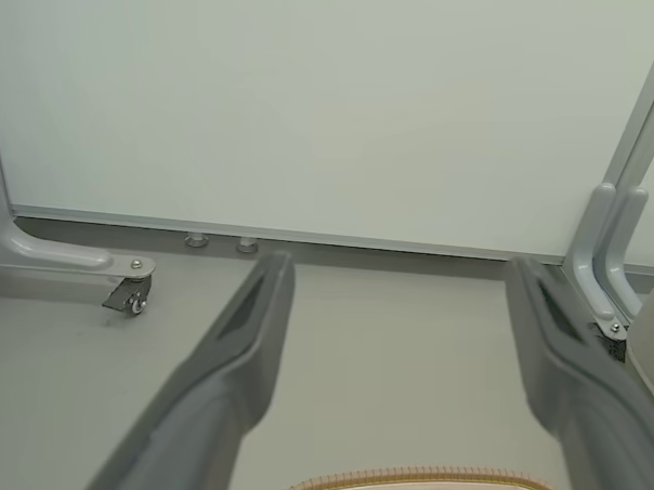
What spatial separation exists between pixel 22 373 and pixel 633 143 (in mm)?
963

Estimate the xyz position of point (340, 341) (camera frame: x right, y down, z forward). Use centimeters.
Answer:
(2.2, 14.6, 80.6)

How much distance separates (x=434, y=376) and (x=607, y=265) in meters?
0.419

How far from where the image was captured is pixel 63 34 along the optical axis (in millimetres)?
720

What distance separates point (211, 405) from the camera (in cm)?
7.6

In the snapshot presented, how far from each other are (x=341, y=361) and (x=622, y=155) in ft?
1.887

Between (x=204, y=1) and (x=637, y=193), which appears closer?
(x=204, y=1)

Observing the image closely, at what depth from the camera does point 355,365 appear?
2.530 ft

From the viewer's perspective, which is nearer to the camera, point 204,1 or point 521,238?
point 204,1

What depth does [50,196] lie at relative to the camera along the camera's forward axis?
85.1 centimetres

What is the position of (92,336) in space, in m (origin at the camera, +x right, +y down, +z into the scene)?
(-0.323, 0.128, 0.765)

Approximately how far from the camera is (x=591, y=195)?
0.870m

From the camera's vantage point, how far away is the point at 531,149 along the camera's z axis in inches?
32.64

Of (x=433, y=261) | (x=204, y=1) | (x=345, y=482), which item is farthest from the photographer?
(x=433, y=261)

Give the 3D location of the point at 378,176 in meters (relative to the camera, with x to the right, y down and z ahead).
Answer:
(0.084, -0.110, 0.849)

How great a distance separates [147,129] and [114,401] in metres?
0.381

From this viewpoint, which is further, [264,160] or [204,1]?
[264,160]

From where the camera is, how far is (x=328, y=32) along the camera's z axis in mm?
725

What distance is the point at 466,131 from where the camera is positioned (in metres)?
0.810

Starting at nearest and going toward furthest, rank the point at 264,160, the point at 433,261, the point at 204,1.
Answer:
1. the point at 204,1
2. the point at 264,160
3. the point at 433,261

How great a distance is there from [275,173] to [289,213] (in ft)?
0.247

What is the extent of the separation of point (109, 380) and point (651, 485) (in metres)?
0.734

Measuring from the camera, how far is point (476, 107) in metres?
0.789
